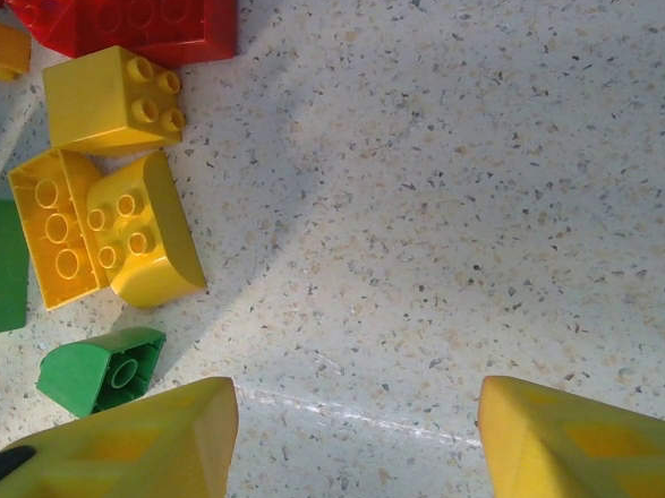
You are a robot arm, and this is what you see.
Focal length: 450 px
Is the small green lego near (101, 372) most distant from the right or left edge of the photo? right
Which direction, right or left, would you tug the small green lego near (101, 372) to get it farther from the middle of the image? left
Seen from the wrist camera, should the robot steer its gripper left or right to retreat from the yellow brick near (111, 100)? right
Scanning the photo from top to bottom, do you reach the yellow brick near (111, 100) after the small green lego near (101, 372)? no
